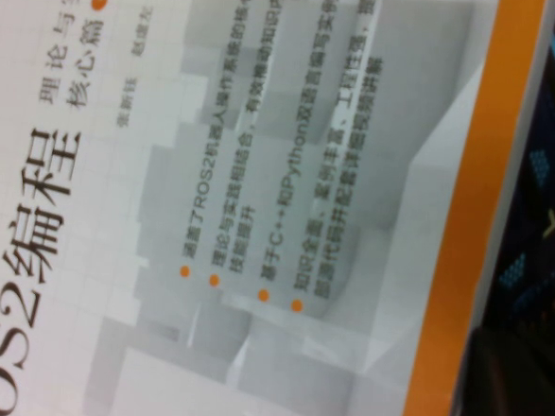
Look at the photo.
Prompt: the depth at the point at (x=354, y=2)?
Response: ~0.129 m

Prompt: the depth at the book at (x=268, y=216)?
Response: ~0.133 m

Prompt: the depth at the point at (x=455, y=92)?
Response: ~0.119 m

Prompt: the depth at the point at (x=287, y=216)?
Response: ~0.131 m

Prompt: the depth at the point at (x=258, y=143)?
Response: ~0.135 m

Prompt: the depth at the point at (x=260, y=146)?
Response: ~0.135 m

